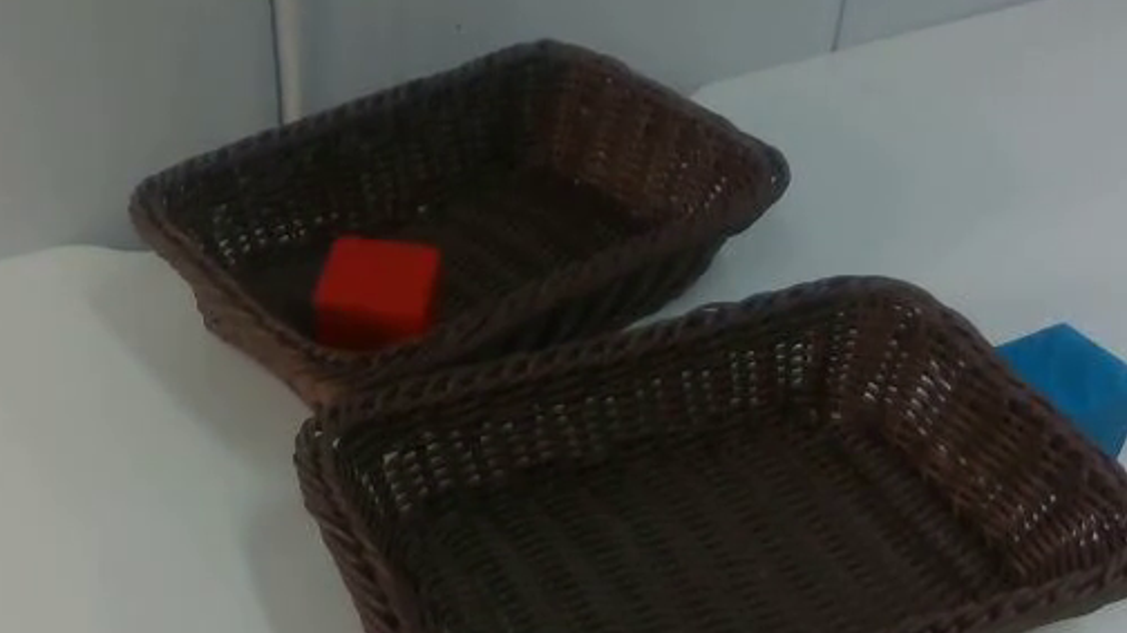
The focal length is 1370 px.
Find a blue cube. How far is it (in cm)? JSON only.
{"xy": [1076, 374], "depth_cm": 59.1}
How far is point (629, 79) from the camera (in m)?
0.744
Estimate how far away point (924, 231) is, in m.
0.764
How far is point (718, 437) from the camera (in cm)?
60.8
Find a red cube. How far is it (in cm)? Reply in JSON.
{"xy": [376, 282], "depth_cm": 60.6}
